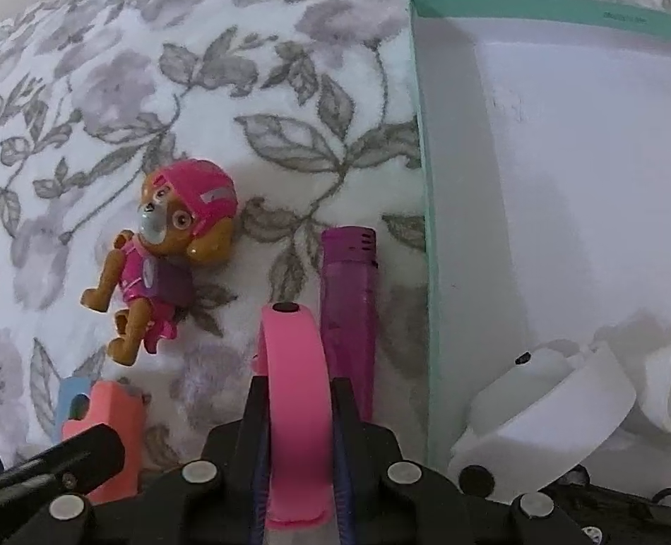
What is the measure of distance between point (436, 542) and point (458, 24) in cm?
20.5

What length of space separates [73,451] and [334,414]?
8.6 cm

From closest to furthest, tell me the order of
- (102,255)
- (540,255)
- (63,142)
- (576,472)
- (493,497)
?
(493,497)
(576,472)
(540,255)
(102,255)
(63,142)

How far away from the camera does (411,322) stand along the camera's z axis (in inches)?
6.00

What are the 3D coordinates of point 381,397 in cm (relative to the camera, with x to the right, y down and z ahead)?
(1.6, 4.3, 14.5)

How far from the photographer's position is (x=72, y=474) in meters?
0.105

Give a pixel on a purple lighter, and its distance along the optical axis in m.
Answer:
(347, 314), 0.147 m

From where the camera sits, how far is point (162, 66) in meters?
0.227

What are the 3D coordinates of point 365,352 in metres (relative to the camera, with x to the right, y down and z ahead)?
(0.010, 0.026, 0.142)

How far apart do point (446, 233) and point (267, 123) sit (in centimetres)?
9.9

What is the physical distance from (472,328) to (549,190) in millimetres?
64

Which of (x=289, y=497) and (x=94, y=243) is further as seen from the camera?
(x=94, y=243)

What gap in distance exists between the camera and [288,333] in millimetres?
117

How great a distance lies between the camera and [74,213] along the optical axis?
203mm

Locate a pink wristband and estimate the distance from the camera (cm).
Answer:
(292,412), 9.9 cm

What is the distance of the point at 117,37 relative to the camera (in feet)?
0.837

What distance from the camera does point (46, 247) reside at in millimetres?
199

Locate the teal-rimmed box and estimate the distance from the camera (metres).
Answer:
(429, 201), 0.141 metres

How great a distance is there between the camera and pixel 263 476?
3.38 inches

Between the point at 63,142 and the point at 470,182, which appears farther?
the point at 63,142

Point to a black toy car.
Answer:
(634, 525)
